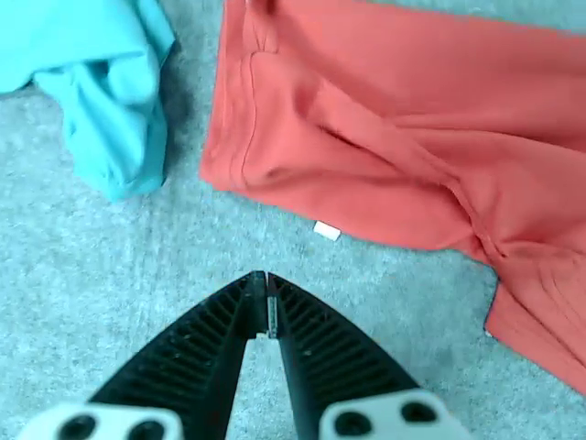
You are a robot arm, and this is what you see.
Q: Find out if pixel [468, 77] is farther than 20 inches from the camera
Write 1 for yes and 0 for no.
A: 0
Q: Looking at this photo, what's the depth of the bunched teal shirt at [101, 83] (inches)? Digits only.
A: 7.2
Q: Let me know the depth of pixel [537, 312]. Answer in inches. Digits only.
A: 9.7
